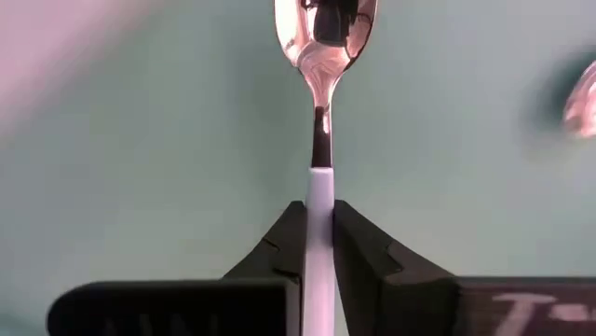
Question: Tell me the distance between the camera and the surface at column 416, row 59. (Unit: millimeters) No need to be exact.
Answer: 114

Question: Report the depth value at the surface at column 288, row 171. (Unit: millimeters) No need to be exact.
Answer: 123

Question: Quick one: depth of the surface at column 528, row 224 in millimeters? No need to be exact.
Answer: 135

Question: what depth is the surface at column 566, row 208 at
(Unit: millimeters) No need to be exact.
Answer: 134

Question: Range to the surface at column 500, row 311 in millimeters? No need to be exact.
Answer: 35

